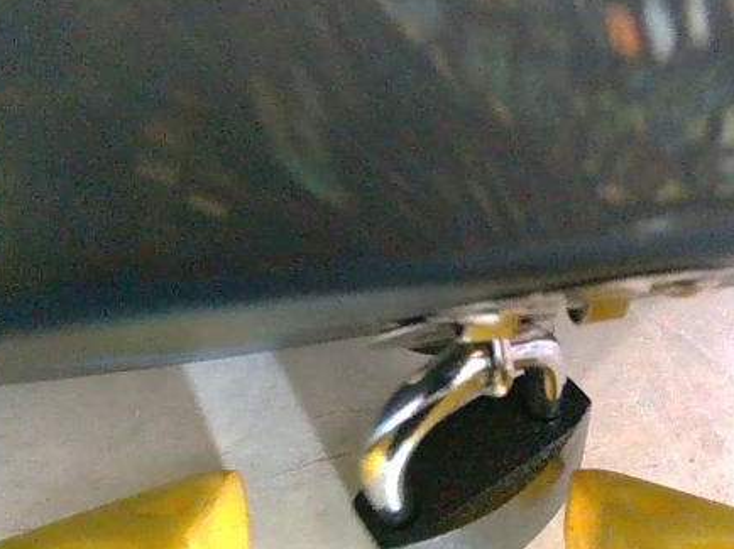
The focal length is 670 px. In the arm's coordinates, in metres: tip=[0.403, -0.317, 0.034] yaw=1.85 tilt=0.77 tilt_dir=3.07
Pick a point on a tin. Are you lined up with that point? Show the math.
Tin: at (377, 53)
Going straight down, the gripper lands at: (407, 508)
Offset right in the image ≈ -0.023 m
Offset up in the image ≈ 0.029 m
Image right, in the arm's axes = (cos(yaw), sin(yaw)) = (cos(1.85), sin(1.85)) = (-0.276, 0.961)
Image up, in the arm's axes = (-sin(yaw), cos(yaw)) = (-0.961, -0.276)
Move = offset right · image right + offset up · image up = -0.023 · (-0.276, 0.961) + 0.029 · (-0.961, -0.276) = (-0.022, -0.030) m
Target = tip + move = (0.403, -0.317) + (-0.022, -0.030) = (0.381, -0.347) m
Length of the move = √((-0.022)² + (-0.030)²) = 0.037 m
Lined up (within 0.02 m)? 0.037 ≥ 0.02, so no
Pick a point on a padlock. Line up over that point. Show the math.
Padlock: at (471, 483)
Going straight down, the gripper lands at: (407, 508)
Offset right in the image ≈ 0.001 m
Offset up in the image ≈ 0.005 m
Image right, in the arm's axes = (cos(yaw), sin(yaw)) = (cos(1.85), sin(1.85)) = (-0.276, 0.961)
Image up, in the arm's axes = (-sin(yaw), cos(yaw)) = (-0.961, -0.276)
Move = offset right · image right + offset up · image up = 0.001 · (-0.276, 0.961) + 0.005 · (-0.961, -0.276) = (-0.005, 0.000) m
Target = tip + move = (0.403, -0.317) + (-0.005, 0.000) = (0.398, -0.317) m
Length of the move = √((-0.005)² + 0.000²) = 0.005 m
Already lined up (within 0.02 m)? 0.005 < 0.02, so yes
